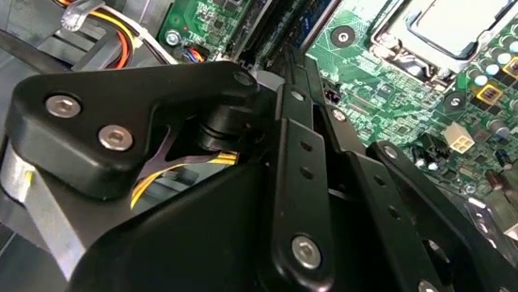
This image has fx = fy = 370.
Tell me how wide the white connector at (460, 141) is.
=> About 16 mm.
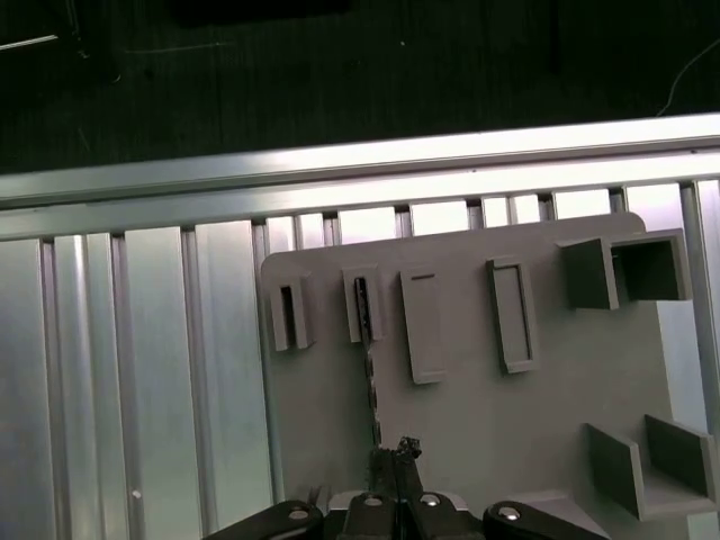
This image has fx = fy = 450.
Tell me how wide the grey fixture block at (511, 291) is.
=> About 20 mm.
